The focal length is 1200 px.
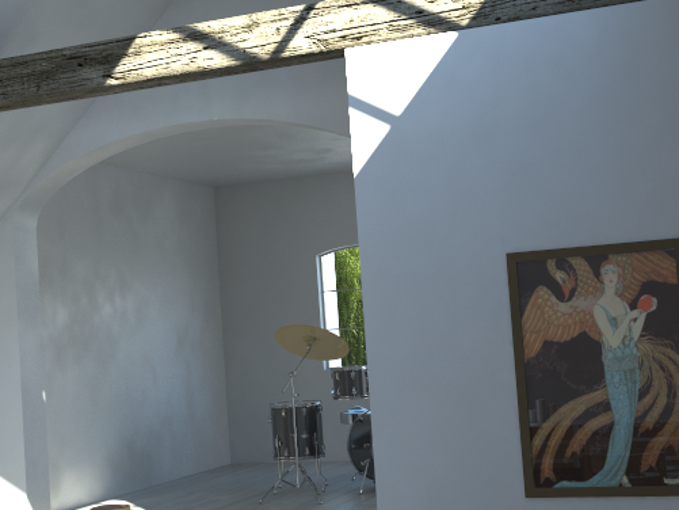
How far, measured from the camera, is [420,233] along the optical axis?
5370 millimetres

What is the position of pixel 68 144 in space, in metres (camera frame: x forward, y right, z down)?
(7.49, -1.70, -0.69)

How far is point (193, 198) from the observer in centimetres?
1237

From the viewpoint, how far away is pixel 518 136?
524cm

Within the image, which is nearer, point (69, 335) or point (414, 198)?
point (414, 198)

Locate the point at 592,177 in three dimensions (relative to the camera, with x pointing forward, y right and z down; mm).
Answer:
(5126, 1068, -329)

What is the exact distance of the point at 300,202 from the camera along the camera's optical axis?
12.5 meters

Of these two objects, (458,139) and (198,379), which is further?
(198,379)

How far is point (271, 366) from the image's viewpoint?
41.2 ft

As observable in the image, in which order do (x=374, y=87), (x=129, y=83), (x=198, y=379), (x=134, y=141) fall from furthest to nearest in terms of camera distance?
(x=198, y=379), (x=134, y=141), (x=129, y=83), (x=374, y=87)

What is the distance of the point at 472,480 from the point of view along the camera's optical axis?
525 cm

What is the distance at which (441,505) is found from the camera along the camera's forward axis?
5.29 m

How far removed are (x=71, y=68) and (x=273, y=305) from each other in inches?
264

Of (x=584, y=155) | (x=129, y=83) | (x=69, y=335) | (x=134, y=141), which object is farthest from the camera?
(x=69, y=335)

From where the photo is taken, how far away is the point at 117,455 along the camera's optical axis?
1051 centimetres

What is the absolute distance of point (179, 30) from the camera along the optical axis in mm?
5839

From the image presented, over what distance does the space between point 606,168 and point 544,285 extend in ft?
1.82

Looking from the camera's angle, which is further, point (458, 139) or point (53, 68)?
point (53, 68)

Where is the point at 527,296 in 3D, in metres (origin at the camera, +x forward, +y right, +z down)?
(5.20, 0.81, 0.18)

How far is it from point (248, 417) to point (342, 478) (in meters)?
2.12

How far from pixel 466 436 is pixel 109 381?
19.2 feet

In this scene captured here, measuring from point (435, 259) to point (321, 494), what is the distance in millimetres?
4814

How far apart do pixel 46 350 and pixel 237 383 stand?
11.0 feet
